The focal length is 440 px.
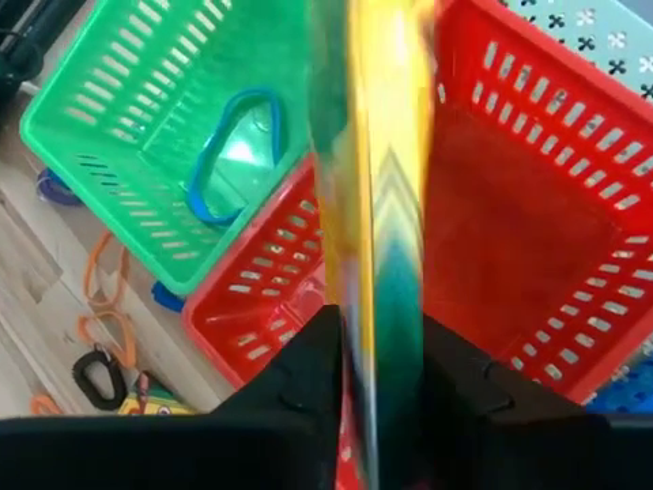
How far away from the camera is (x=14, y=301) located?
1.417 feet

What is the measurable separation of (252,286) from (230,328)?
0.72 inches

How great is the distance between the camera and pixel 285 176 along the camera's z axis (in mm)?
154

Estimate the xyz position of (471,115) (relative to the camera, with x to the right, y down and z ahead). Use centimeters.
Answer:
(6.1, -5.5, 18.3)

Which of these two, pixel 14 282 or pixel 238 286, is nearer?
pixel 238 286

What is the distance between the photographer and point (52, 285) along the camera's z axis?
1.378 feet

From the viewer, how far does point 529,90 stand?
0.145m

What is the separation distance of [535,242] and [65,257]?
0.411 m

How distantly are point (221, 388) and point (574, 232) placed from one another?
0.969ft

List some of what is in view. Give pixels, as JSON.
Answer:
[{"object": "yellow-and-green crayon box", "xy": [382, 204]}]

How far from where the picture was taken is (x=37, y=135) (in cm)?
19.1

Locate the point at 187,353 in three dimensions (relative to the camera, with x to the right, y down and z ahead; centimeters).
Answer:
(-11.9, 9.2, 37.5)

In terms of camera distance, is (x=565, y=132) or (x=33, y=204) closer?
(x=565, y=132)

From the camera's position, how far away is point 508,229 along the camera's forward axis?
180mm

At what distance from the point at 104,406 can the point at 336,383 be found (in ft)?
1.263

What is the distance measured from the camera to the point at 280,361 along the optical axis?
74mm

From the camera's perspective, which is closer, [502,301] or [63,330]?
[502,301]

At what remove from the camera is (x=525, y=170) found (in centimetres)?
17.8
